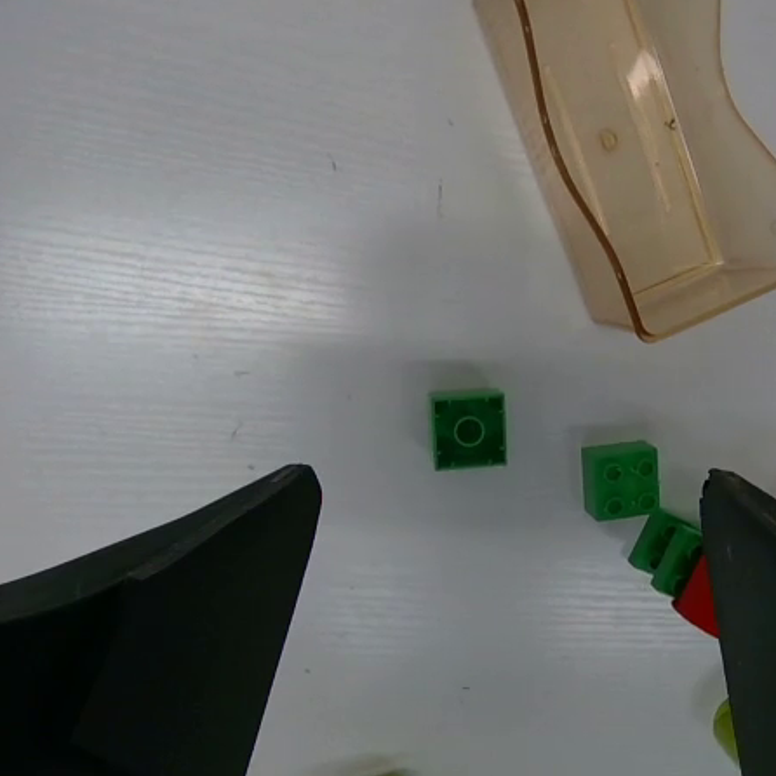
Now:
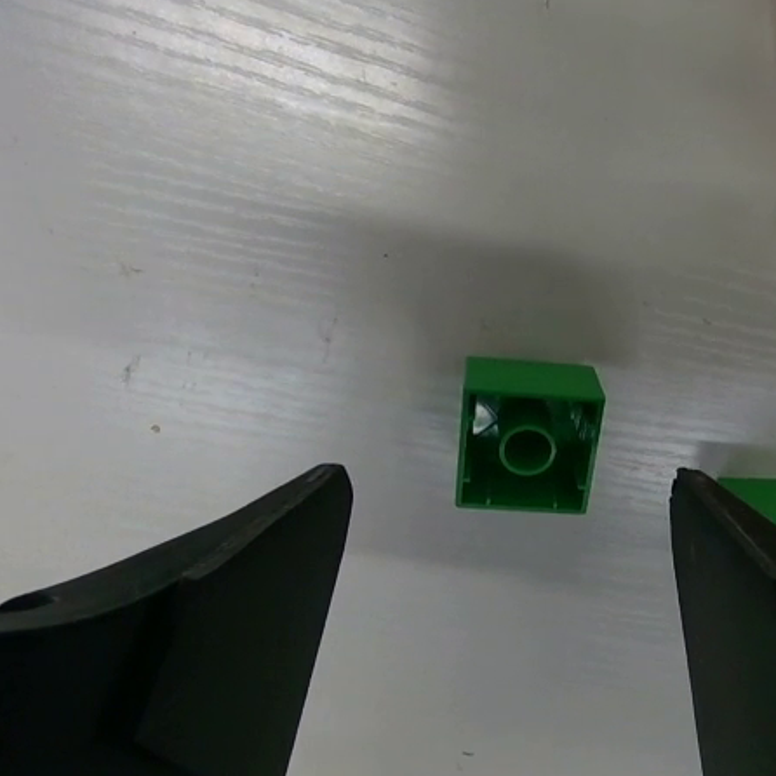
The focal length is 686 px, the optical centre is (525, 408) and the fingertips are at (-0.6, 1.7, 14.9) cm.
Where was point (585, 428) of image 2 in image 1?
[497, 413]
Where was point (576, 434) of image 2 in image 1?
[493, 417]
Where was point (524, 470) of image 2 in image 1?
[469, 443]
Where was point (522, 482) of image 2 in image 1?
[469, 451]
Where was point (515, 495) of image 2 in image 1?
[467, 458]
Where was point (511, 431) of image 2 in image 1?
[459, 421]
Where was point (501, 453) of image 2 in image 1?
[455, 434]
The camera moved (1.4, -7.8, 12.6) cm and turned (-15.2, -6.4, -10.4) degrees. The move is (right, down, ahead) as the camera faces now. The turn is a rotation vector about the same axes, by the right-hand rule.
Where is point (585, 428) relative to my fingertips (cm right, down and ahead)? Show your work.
Same point in image 1: (497, 413)
Lens distortion: small
Corrected for the turn = (497, 413) rotated by (15.2, 6.4, 10.4) degrees = (591, 229)
Disparity in y = 229 - 428 = -199 px
Pixels from centre = 229 - 408 = -179 px
Depth = (focal length * move down - pixels from centre * move ahead) / disparity = (686 * (-7.8) - (-179) * 12.6) / (-199) = (-5350.8 - (-2255.4)) / (-199) = -3095.4 / (-199) = 15.6 cm
Right of the camera = (x - centre x) * depth / focal length = (585 - 525) * 15.6 / 686 = 1.4 cm
Down from the camera = (y - centre y) * depth / focal length = (428 - 408) * 15.6 / 686 = 0.5 cm
From the fingertips = (right, down, depth) - fingertips = (1.4, 0.5, 15.6) - (-0.6, 1.7, 14.9) = (2.0, -1.2, 0.7) cm
Between the fingers? maybe
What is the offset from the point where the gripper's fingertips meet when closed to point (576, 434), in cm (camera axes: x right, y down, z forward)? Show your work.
Same point in image 1: (493, 417)
Lens distortion: small
Corrected for the turn = (493, 417) rotated by (15.2, 6.4, 10.4) degrees = (586, 233)
Disparity in y = 233 - 434 = -201 px
Pixels from centre = 233 - 408 = -175 px
Depth = (focal length * move down - pixels from centre * move ahead) / disparity = (686 * (-7.8) - (-175) * 12.6) / (-201) = (-5350.8 - (-2205)) / (-201) = -3145.8 / (-201) = 15.7 cm
Right of the camera = (x - centre x) * depth / focal length = (576 - 525) * 15.7 / 686 = 1.2 cm
Down from the camera = (y - centre y) * depth / focal length = (434 - 408) * 15.7 / 686 = 0.6 cm
From the fingertips = (right, down, depth) - fingertips = (1.2, 0.6, 15.7) - (-0.6, 1.7, 14.9) = (1.8, -1.1, 0.8) cm
Between the fingers? maybe
